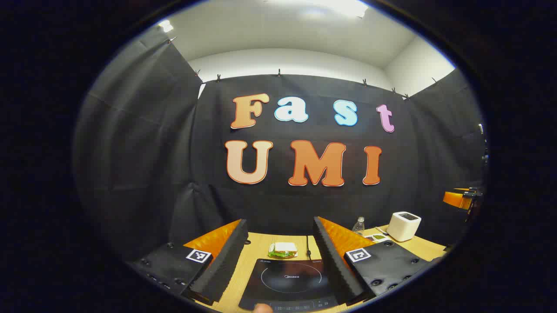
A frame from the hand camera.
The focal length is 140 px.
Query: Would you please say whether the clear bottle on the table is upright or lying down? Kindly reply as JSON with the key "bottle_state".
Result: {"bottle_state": "upright"}
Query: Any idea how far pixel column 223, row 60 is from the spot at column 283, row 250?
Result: 1.795 metres
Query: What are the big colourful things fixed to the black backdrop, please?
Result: They are decorative letters spelling "Fast UMI".
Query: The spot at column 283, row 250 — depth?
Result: 0.511 metres
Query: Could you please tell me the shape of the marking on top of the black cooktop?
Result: A circle
